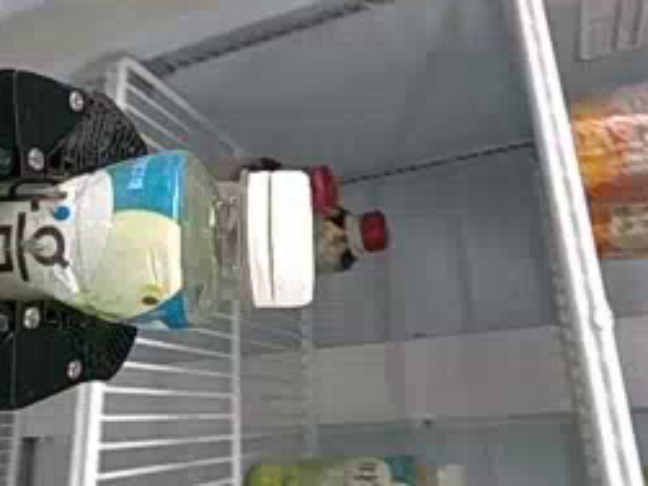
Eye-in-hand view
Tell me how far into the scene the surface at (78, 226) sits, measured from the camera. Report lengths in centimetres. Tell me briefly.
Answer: The depth of the surface at (78, 226) is 13.9 cm.
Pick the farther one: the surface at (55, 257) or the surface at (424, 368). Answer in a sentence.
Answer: Of the surface at (55, 257) and the surface at (424, 368), the camera is farther from the surface at (424, 368).
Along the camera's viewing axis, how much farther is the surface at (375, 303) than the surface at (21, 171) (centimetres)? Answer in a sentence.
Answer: Depth-wise, the surface at (375, 303) exceeds the surface at (21, 171) by 51.7 cm.
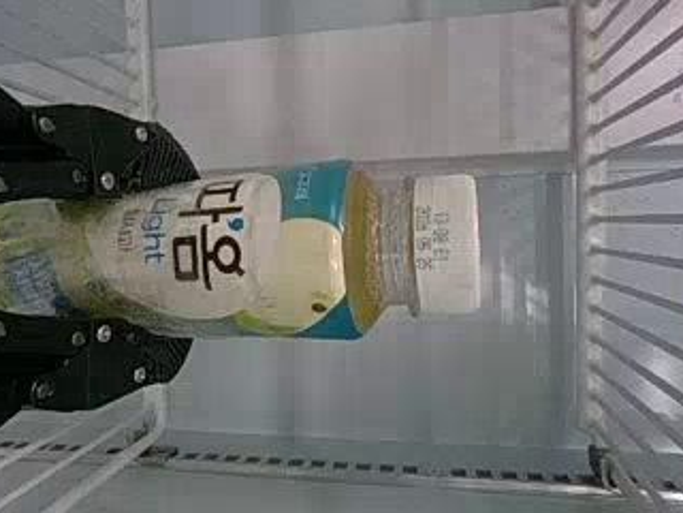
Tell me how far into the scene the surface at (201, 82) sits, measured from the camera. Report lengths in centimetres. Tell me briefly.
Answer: The depth of the surface at (201, 82) is 30.8 cm.
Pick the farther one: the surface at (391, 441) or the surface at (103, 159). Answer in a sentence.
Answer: Of the surface at (391, 441) and the surface at (103, 159), the camera is farther from the surface at (391, 441).
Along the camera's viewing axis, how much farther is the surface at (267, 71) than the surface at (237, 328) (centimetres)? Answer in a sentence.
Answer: Depth-wise, the surface at (267, 71) exceeds the surface at (237, 328) by 16.2 cm.
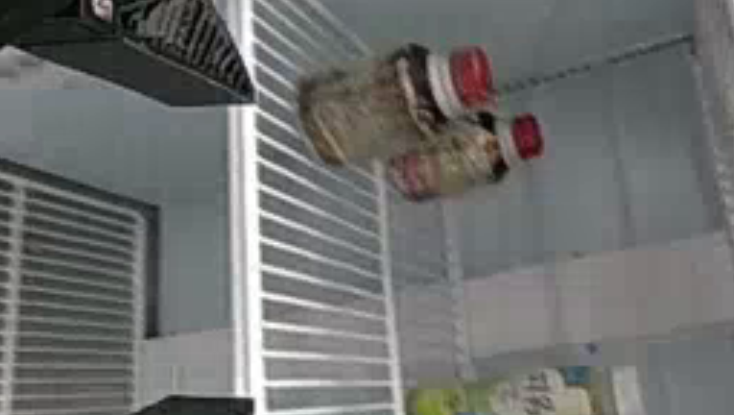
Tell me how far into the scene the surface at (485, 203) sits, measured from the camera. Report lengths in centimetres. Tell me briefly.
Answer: The depth of the surface at (485, 203) is 67.9 cm.
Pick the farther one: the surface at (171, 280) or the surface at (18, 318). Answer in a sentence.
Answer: Of the surface at (171, 280) and the surface at (18, 318), the camera is farther from the surface at (171, 280).
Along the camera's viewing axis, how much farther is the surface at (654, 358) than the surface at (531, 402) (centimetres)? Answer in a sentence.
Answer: Depth-wise, the surface at (654, 358) exceeds the surface at (531, 402) by 11.7 cm.
